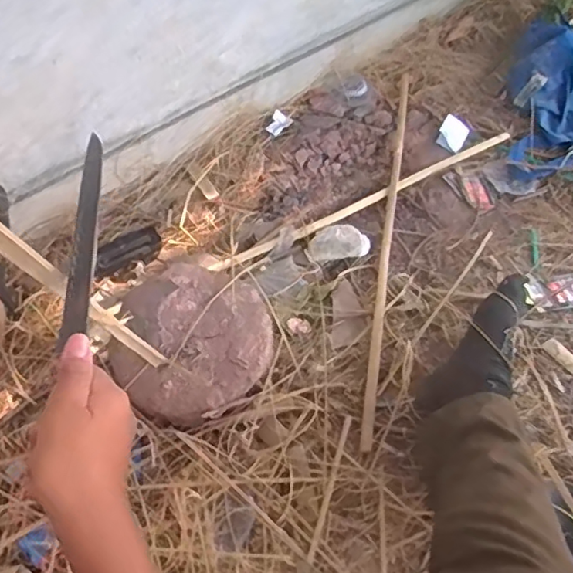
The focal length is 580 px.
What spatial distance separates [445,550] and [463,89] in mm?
957

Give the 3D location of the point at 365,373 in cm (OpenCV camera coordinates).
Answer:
(11.6, 12.7, 84.6)

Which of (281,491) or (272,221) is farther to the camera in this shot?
(272,221)

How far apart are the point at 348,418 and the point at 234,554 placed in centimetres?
22.6

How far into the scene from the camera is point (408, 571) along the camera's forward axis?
0.68m

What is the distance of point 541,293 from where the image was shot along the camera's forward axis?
0.90m

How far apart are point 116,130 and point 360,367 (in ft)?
1.75

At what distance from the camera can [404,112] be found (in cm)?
112.1

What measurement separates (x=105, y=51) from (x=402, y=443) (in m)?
0.68

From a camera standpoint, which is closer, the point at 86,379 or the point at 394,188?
the point at 86,379

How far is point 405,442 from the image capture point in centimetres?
76.8

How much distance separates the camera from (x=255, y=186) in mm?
1034

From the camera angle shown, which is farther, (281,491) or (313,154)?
(313,154)

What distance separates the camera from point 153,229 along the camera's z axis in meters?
0.97

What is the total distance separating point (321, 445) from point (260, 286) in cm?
26.5

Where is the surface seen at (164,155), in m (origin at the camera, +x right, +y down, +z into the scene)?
(-0.216, -0.231, 1.017)

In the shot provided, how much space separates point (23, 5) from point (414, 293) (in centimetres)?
66.2

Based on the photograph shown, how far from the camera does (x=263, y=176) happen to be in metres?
1.05

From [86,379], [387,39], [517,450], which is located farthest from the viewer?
[387,39]

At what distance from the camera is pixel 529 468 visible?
1.976ft

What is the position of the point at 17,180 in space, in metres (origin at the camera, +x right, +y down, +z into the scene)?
(-0.401, -0.158, 0.861)

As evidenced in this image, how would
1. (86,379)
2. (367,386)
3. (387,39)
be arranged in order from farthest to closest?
(387,39) > (367,386) > (86,379)

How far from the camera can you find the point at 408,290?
0.91m
